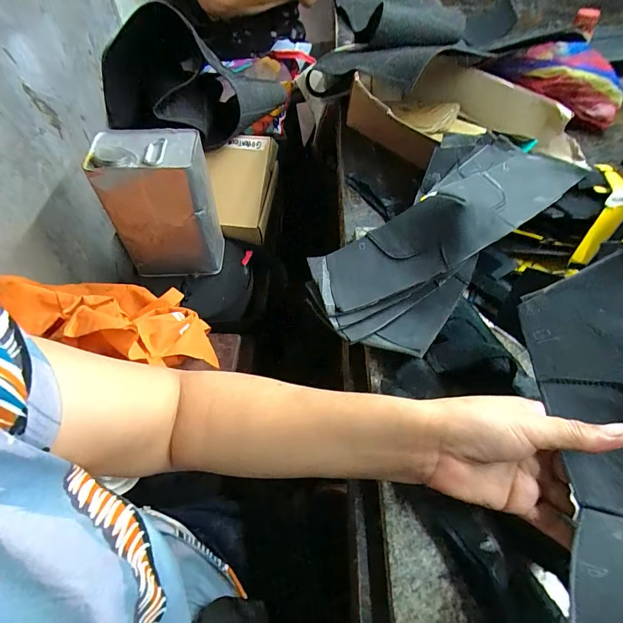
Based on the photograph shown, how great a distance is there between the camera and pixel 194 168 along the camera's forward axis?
548 mm

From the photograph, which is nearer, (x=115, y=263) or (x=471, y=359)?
(x=471, y=359)

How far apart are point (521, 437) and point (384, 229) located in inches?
9.76

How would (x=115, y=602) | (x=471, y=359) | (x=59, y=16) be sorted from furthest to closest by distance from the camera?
1. (x=59, y=16)
2. (x=471, y=359)
3. (x=115, y=602)

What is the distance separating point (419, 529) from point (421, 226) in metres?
0.28

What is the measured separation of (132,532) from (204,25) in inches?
50.12

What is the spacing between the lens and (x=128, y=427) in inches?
10.10

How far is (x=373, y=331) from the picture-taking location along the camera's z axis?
36.4cm

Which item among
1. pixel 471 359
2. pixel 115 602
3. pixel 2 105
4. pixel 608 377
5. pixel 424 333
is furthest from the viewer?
pixel 2 105

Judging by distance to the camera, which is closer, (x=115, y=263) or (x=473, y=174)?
(x=473, y=174)

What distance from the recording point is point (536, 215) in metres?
0.39

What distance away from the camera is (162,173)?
0.53 m

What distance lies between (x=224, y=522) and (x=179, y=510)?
0.06m

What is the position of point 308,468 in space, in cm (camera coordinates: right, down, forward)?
(-0.2, 11.7, 27.6)

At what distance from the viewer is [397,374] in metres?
0.34

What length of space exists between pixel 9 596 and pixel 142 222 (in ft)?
1.74

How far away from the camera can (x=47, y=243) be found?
62.7 centimetres

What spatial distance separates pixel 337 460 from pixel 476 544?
0.366ft

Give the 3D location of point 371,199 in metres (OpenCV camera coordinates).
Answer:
(0.084, -0.158, 0.526)

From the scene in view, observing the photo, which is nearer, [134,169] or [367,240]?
[367,240]

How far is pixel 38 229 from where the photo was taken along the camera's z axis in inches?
24.36

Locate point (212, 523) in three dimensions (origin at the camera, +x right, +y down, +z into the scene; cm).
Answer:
(-11.5, 24.6, 43.0)

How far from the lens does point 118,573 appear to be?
0.19 metres
